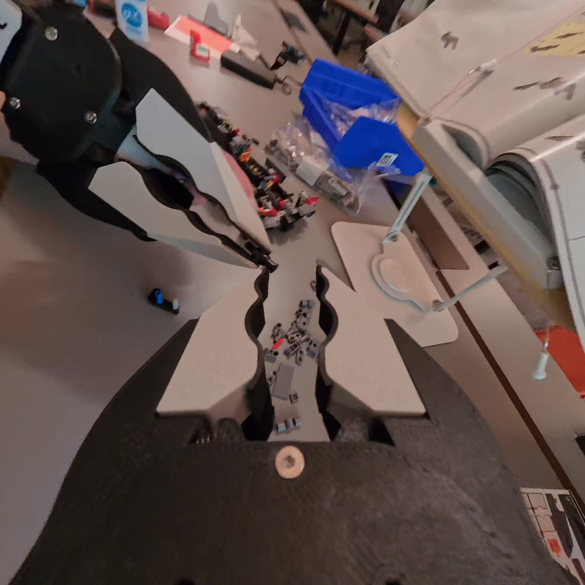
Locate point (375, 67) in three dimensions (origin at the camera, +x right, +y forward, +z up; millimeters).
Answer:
(111, 328, 301)

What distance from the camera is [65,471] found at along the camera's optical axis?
0.545ft

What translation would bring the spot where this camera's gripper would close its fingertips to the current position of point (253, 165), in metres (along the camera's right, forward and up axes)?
(-0.059, 0.213, 0.174)

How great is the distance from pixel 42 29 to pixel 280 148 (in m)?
0.366

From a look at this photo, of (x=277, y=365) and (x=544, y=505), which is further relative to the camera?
(x=544, y=505)

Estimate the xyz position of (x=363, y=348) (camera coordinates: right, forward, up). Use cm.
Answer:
(2.4, 8.1, -1.8)

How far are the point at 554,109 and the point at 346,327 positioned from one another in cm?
29.5

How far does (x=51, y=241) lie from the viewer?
0.240 m

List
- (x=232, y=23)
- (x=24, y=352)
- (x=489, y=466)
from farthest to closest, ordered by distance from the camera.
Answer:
1. (x=232, y=23)
2. (x=24, y=352)
3. (x=489, y=466)

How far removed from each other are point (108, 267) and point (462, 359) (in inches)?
18.21

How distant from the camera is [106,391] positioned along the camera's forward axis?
196 mm

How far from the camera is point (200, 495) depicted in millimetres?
45

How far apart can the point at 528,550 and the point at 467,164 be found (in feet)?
0.936

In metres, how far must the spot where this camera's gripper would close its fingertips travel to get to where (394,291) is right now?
0.265

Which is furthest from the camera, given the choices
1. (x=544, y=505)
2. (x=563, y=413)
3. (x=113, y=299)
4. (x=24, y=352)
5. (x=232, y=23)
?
(x=232, y=23)

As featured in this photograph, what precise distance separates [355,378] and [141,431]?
5.6 cm

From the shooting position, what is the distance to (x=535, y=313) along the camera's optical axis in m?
2.042

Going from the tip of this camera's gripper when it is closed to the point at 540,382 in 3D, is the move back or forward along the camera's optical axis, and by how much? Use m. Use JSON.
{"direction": "forward", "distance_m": 0.239}

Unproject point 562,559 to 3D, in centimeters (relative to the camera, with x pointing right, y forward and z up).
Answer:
(28.0, 25.4, -27.6)

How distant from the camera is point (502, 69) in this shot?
0.844ft

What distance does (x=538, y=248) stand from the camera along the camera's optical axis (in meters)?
0.196

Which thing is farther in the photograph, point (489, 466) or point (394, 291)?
point (394, 291)

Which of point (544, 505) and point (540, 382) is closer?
point (544, 505)

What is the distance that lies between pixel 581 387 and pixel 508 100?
2003 millimetres

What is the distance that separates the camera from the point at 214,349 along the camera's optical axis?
8.0cm

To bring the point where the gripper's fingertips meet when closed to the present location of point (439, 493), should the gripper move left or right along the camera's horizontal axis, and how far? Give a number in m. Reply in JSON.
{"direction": "right", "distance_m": 0.027}

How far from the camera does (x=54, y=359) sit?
19.5 centimetres
